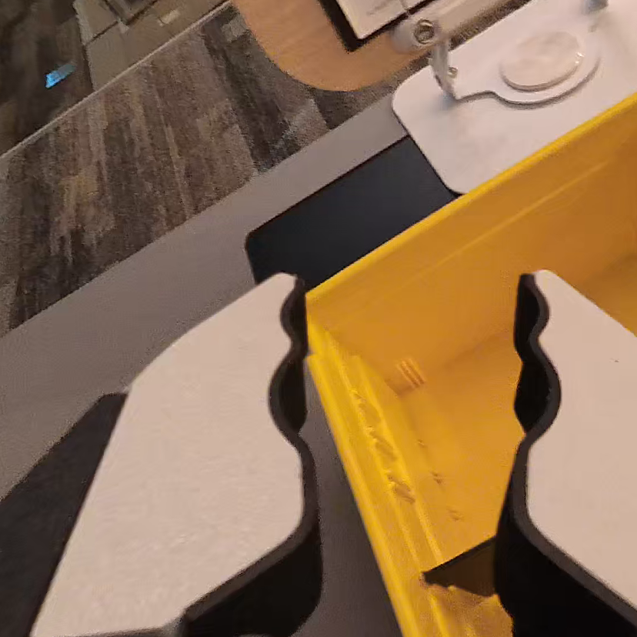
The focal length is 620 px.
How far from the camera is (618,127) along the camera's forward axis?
28.0 centimetres

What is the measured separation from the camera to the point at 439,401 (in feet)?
1.179

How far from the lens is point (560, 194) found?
302 millimetres

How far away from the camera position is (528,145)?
0.424 m

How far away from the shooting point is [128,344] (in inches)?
21.00

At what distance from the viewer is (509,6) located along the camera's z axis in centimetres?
163.9

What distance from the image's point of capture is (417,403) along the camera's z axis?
36.7 centimetres

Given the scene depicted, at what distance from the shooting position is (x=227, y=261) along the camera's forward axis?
1.739 ft

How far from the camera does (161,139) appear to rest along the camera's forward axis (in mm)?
2274
